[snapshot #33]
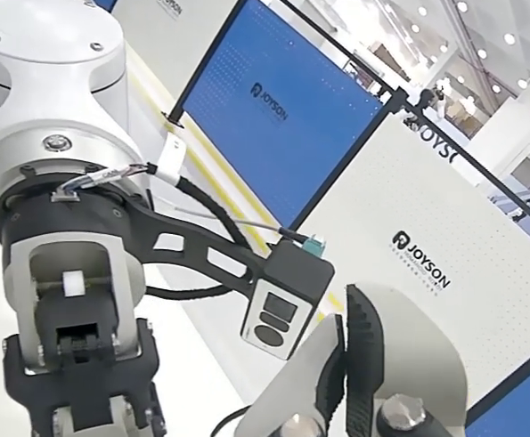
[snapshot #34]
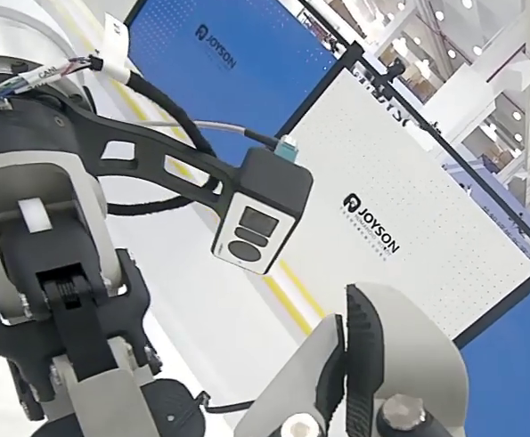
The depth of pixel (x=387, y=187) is 4.6 ft.
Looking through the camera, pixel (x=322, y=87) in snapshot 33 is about 5.0 ft away.
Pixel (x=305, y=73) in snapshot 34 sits 4.8 ft from the camera.
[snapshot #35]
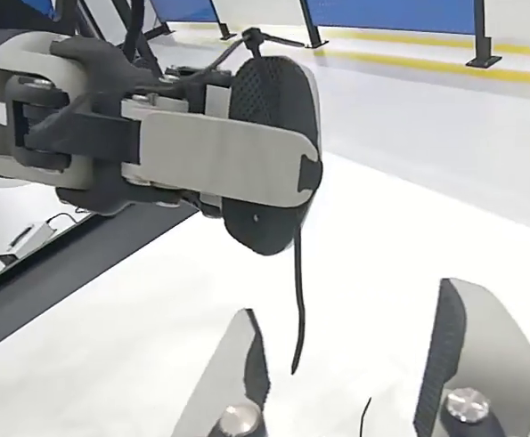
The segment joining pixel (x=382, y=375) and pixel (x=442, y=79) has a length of 4.9 ft.
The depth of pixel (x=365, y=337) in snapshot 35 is 1.3 ft.
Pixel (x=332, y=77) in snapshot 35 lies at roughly 6.3 ft from the camera.
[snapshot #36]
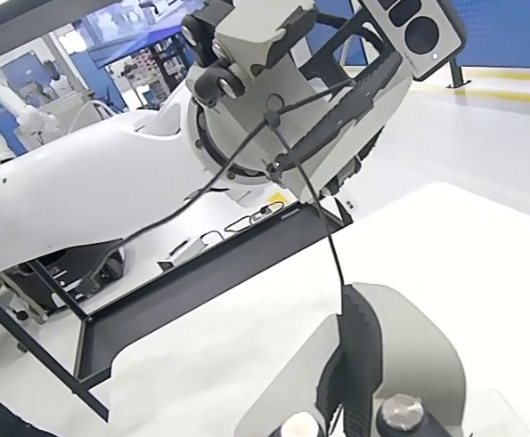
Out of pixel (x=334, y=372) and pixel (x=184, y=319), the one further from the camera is pixel (x=184, y=319).
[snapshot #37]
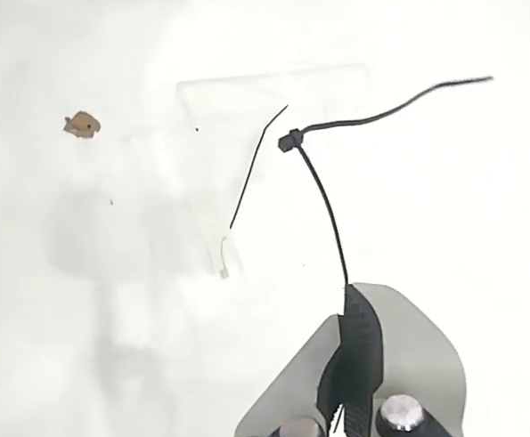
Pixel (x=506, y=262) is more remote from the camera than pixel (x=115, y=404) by 0.3 ft.
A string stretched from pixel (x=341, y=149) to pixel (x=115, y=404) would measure 0.6 ft.
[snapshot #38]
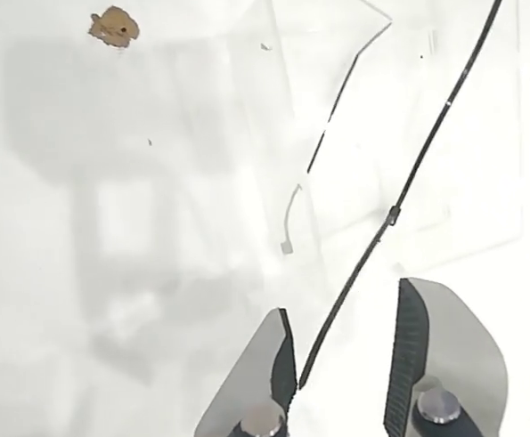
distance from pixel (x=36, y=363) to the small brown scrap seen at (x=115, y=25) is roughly 0.4 ft
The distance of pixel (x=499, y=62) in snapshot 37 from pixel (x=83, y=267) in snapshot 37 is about 1.0 ft.
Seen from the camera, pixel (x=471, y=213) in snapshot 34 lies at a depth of 4.2 ft.
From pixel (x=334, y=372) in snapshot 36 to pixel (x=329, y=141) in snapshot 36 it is 0.5 ft.
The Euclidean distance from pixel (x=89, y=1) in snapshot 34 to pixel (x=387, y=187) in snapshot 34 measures 4.1 ft.
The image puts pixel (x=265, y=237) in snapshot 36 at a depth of 3.8 ft.
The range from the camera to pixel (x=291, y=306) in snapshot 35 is 1.5 ft.
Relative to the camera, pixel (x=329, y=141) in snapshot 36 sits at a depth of 0.7 ft.
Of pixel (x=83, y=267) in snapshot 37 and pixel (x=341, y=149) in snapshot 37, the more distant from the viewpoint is pixel (x=341, y=149) in snapshot 37.
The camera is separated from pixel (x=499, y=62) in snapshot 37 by 1.0 ft.
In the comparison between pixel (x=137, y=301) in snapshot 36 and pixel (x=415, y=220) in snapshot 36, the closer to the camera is pixel (x=415, y=220) in snapshot 36.
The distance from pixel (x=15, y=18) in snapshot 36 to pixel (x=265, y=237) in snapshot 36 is 2.1 ft.
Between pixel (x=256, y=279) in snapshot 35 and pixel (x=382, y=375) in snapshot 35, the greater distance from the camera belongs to pixel (x=256, y=279) in snapshot 35.
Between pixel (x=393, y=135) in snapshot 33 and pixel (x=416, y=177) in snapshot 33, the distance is 0.5 ft.
